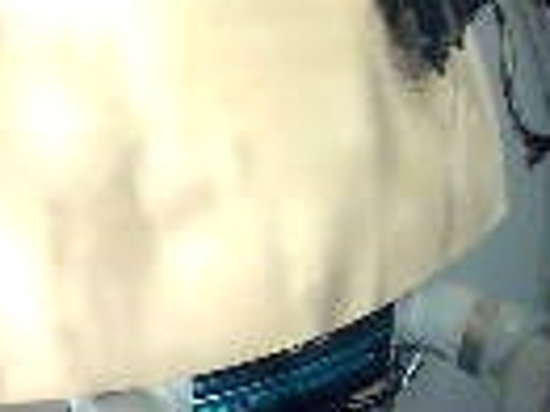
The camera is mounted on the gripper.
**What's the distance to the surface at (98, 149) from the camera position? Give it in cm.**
Somewhere near 23.4 centimetres.

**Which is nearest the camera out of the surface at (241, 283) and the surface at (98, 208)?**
The surface at (98, 208) is nearer.

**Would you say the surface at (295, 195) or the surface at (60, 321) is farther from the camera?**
That's the surface at (295, 195).

